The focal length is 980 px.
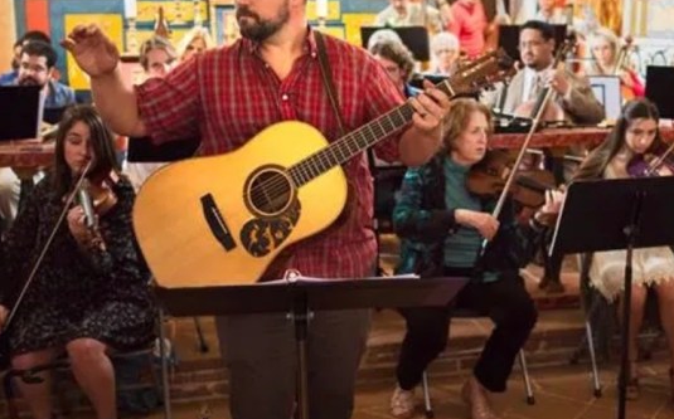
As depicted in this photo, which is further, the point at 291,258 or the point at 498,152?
the point at 498,152

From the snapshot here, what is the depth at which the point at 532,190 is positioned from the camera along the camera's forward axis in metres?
4.23

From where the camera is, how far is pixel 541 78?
609cm

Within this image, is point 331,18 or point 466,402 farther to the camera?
point 331,18

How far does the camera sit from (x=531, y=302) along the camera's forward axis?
412cm

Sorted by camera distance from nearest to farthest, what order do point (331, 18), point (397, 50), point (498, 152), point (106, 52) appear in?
point (106, 52) → point (498, 152) → point (397, 50) → point (331, 18)

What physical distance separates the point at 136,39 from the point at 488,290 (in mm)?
6873

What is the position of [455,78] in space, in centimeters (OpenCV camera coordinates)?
(31, -35, 260)

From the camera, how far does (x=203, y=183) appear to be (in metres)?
2.70

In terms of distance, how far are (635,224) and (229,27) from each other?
25.6 feet

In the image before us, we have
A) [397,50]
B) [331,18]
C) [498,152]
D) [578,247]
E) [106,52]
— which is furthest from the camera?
[331,18]

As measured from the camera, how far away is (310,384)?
2.86m

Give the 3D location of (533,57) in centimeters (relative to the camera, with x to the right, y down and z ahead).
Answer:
(124, -96, 614)

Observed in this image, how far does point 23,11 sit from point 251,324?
359 inches

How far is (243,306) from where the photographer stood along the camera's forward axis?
2298mm

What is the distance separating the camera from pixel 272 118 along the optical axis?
273 centimetres

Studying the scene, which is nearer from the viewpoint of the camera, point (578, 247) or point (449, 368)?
point (578, 247)

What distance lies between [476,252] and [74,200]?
1.63 m

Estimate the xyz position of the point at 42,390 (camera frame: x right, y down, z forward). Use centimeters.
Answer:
(-113, 70, 387)

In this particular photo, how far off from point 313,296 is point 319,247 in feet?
1.56

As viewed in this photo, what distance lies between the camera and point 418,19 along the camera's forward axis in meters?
9.43

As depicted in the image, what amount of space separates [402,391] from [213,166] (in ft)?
6.28

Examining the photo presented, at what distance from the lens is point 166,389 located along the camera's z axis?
13.4ft
